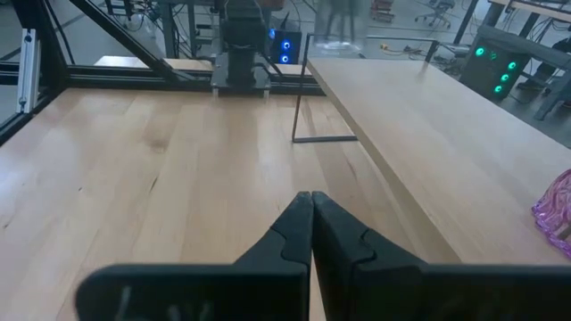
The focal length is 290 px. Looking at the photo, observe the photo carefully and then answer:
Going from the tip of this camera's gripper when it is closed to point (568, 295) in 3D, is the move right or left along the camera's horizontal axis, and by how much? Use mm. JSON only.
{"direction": "right", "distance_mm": 23}

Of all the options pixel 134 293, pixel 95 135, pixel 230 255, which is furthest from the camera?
pixel 95 135

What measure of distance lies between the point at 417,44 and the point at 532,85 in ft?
4.359

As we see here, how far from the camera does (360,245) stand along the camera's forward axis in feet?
0.217

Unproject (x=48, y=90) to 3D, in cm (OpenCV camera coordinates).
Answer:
(-44.1, -12.8, 53.7)

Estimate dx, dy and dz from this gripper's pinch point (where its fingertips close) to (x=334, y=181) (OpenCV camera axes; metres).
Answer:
(0.063, 0.015, 0.316)

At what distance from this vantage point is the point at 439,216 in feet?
0.602

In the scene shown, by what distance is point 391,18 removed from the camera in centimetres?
414.0

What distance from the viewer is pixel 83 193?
359mm

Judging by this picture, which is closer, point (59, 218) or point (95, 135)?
point (59, 218)

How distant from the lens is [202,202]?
0.368m

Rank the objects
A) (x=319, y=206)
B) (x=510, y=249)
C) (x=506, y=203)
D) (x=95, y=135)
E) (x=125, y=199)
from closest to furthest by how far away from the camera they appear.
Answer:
1. (x=319, y=206)
2. (x=510, y=249)
3. (x=506, y=203)
4. (x=125, y=199)
5. (x=95, y=135)

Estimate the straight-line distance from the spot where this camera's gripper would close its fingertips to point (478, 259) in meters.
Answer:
0.116

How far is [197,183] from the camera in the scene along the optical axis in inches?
15.58

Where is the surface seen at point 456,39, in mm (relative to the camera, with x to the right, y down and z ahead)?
(2142, -1477, 3554)

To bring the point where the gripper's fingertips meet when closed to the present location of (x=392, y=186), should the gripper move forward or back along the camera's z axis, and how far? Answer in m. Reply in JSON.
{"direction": "forward", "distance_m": 0.112}

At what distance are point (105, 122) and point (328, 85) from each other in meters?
0.388

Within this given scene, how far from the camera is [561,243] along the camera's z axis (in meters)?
0.171

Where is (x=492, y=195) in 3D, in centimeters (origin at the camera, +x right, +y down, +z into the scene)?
(14.9, 2.7, 20.5)

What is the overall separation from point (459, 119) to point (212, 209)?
0.296 metres

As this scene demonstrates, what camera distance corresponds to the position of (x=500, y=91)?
2966mm

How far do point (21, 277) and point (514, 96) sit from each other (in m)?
3.938

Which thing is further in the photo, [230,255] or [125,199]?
[125,199]

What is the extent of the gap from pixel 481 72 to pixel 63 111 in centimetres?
361.9

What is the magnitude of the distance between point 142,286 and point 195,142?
1.489 feet

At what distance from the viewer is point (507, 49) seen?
277.1cm

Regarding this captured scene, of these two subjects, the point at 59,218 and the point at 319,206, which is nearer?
the point at 319,206
